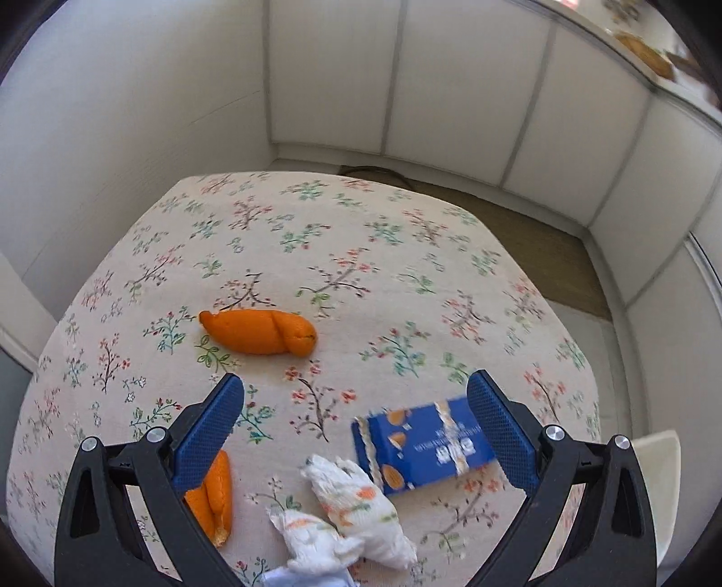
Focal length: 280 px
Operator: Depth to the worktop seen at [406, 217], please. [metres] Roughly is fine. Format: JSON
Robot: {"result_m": 0.30}
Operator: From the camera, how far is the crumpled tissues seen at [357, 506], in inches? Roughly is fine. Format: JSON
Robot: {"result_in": 5}
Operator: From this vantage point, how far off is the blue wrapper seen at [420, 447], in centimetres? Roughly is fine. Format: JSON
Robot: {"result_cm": 16}
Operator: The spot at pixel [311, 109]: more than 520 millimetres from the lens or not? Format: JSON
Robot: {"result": true}
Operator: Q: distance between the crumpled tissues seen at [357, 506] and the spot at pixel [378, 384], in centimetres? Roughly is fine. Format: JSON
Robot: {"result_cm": 9}
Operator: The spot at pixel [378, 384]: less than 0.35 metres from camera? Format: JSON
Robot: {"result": true}
